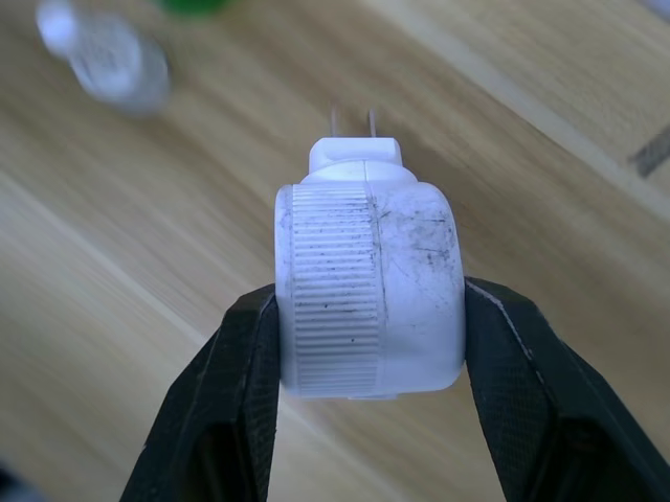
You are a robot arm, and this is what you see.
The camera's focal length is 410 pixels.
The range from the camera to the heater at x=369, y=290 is 86 mm.
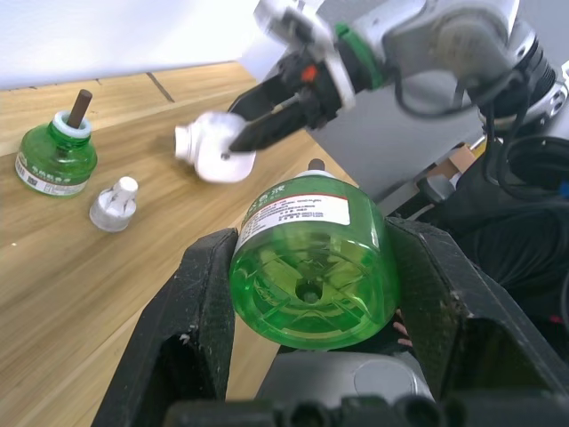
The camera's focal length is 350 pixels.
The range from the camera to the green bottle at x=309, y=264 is 85 mm.
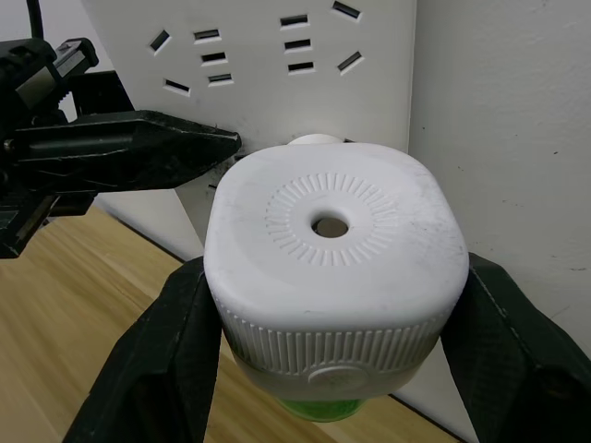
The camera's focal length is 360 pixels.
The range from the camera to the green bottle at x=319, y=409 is 92 mm.
